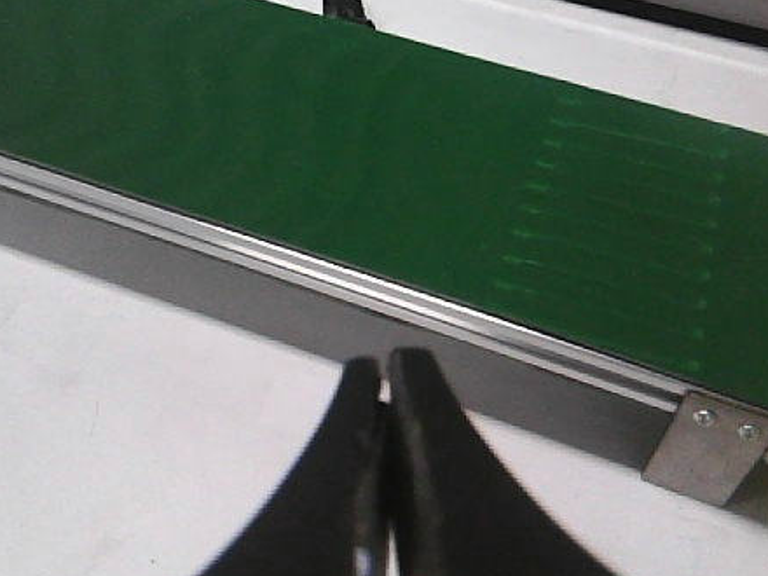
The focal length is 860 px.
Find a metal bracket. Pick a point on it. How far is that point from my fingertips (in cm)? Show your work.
Where the fingertips would meet: pixel (402, 421), depth ≈ 11.7 cm
Metal bracket: pixel (713, 442), depth ≈ 32.2 cm
Forward = object depth − fingertip depth = 32.2 − 11.7 = 20.5 cm
Right of the fingertips ≈ 12.0 cm
Down from the fingertips ≈ 6.3 cm
Total distance = √(forward² + right² + down²) = √(20.5² + 12.0² + 6.3²) = 24.6 cm
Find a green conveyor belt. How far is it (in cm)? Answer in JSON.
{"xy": [767, 271], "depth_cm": 34.6}
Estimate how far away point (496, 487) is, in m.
0.079
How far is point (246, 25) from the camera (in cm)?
44.1
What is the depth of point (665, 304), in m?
0.331
